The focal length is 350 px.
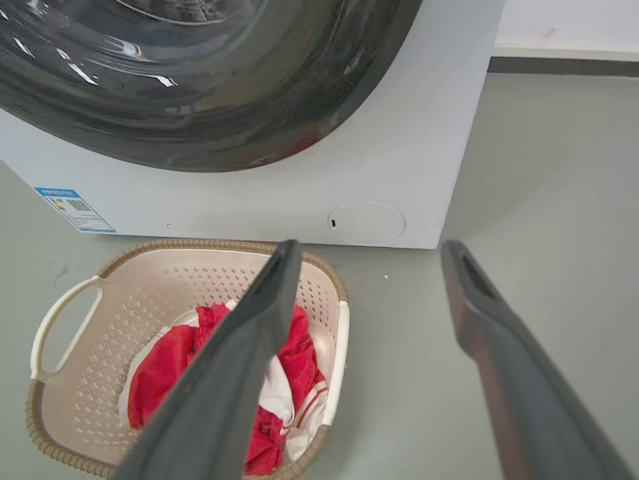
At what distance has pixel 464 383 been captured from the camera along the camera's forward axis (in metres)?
0.454

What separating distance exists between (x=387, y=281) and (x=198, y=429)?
51.4cm

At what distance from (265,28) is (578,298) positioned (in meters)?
0.553

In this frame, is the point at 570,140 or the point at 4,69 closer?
the point at 4,69

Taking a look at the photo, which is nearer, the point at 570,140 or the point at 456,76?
the point at 456,76

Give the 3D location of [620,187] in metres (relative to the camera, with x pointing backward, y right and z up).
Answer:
(-0.601, 0.578, 0.101)

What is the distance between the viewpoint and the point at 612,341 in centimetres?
45.0

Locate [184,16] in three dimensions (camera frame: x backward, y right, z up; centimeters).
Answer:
(-36.4, -13.7, 22.6)

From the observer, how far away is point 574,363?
444 mm

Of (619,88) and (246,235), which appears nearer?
(246,235)

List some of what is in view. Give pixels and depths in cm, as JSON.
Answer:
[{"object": "basket", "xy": [125, 313], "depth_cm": 48.5}]

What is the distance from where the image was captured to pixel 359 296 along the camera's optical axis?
557 millimetres

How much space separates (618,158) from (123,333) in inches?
36.57

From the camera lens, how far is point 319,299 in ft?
1.586

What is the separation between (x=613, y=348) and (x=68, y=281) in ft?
2.847

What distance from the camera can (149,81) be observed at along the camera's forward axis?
1.224 ft

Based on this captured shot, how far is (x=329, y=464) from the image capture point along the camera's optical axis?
43.1 centimetres

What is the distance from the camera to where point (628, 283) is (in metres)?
0.493
